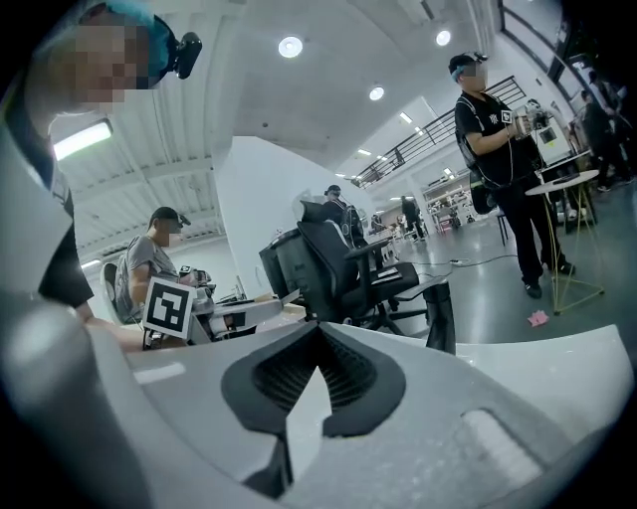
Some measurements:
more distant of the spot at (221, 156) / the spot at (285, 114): spot at (285, 114)
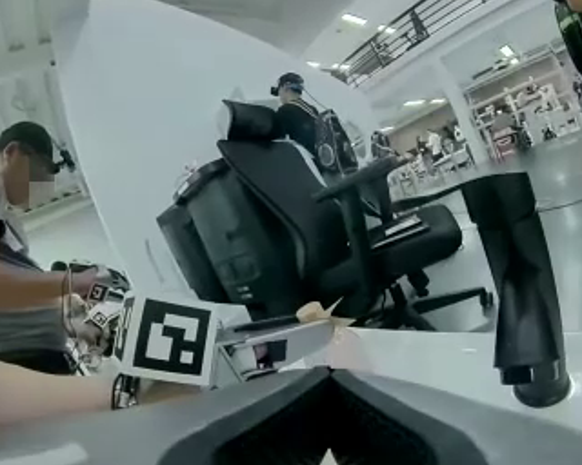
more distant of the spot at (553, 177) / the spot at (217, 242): spot at (553, 177)
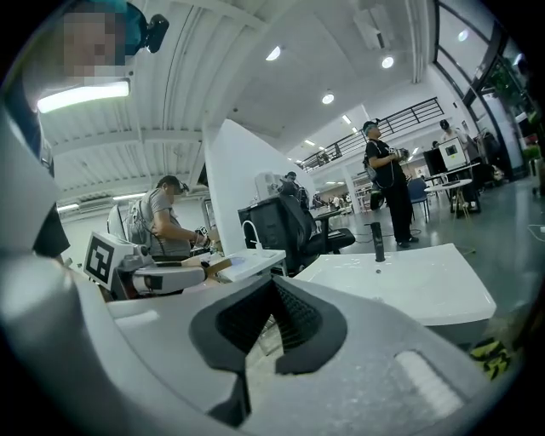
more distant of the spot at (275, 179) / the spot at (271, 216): spot at (275, 179)
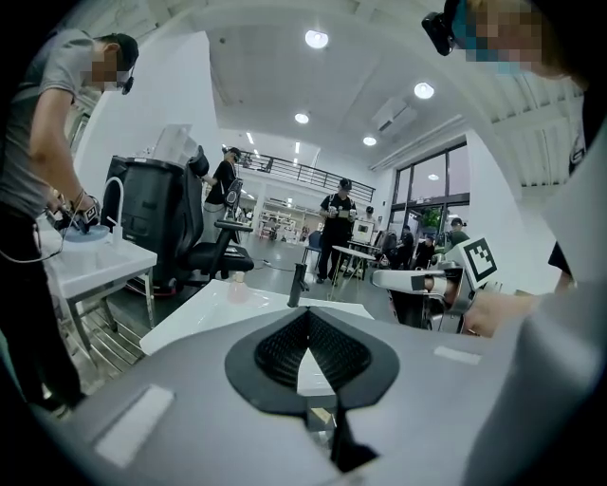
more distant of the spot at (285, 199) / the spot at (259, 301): spot at (285, 199)
